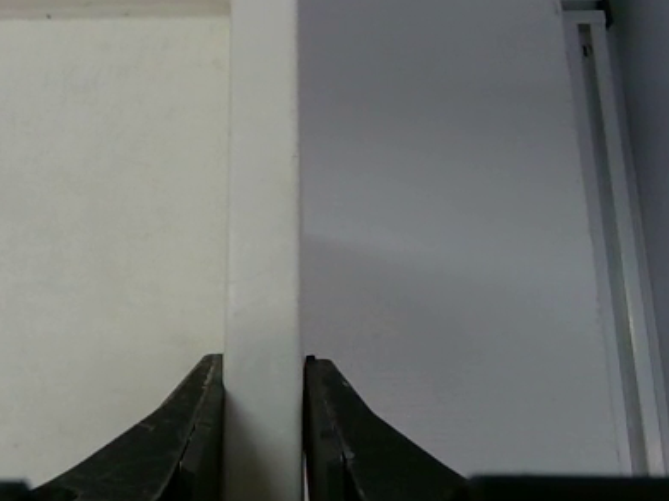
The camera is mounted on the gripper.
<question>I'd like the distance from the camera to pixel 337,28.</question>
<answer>About 46.0 centimeters.</answer>
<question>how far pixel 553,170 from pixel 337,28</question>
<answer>I'd say 16.8 centimeters.</answer>
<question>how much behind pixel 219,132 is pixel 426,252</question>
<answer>25.3 centimeters farther.</answer>
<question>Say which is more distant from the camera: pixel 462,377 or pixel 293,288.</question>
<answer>My answer is pixel 462,377.</answer>
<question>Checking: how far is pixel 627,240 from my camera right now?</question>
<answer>Pixel 627,240 sits about 45.6 centimeters away.</answer>
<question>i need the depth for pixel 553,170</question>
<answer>43.9 centimeters.</answer>
